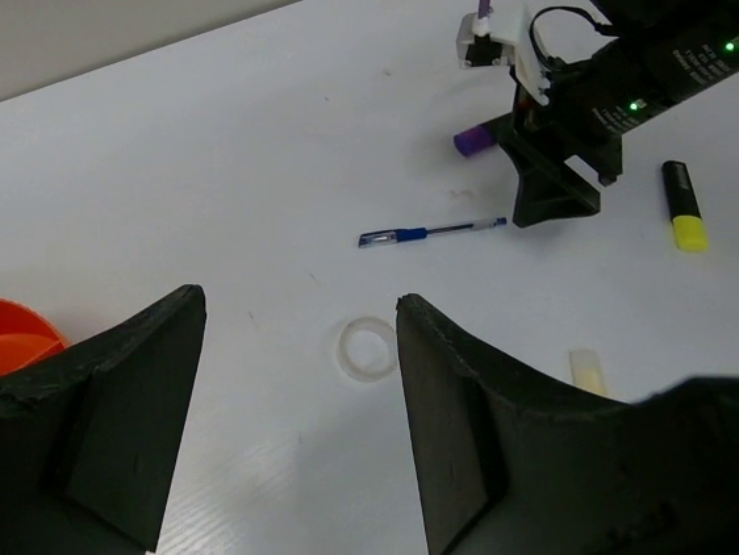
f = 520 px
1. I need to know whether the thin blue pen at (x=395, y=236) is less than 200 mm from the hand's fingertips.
no
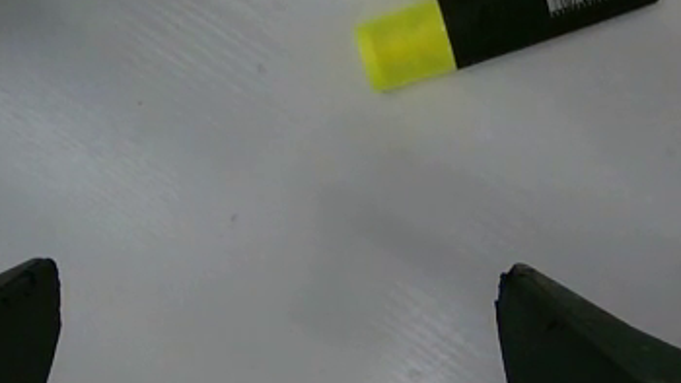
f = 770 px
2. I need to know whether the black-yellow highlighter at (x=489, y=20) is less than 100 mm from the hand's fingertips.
no
